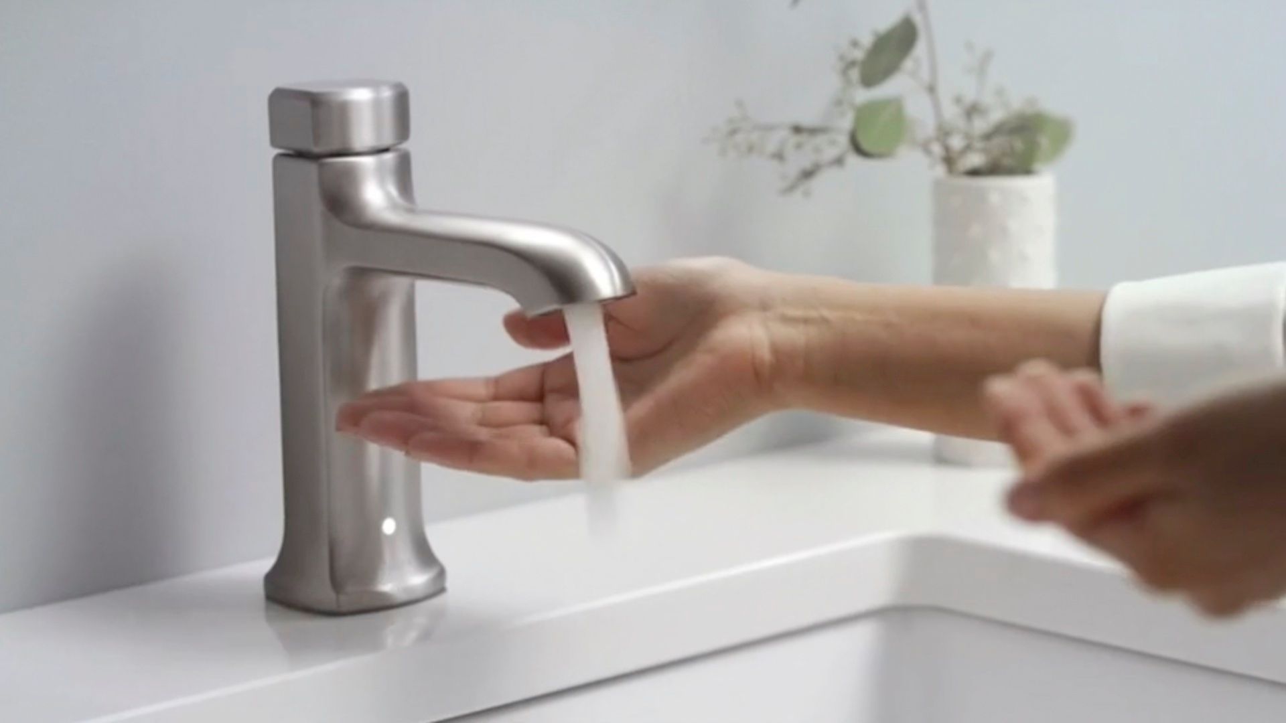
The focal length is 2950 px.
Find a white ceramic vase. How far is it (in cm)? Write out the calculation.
Position in the image: (990, 256)
Edges: (967, 464), (1001, 177)
Size in the image = √((1001 - 967)² + (464 - 177)²) = 289 px
Real size ≈ 13.2 cm
Depth = focal length · real size / size in the image = 2950 · 13.2 / 289 = 134.7 cm
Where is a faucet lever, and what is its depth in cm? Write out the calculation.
Position in the image: (338, 117)
Edges: (269, 120), (409, 114)
Size in the image = √((409 - 269)² + (120 - 114)²) = 140 px
Real size ≈ 5.3 cm
Depth = focal length · real size / size in the image = 2950 · 5.3 / 140 = 111.7 cm
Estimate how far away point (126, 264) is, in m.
1.16
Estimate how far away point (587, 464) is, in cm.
111.5
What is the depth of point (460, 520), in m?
1.27
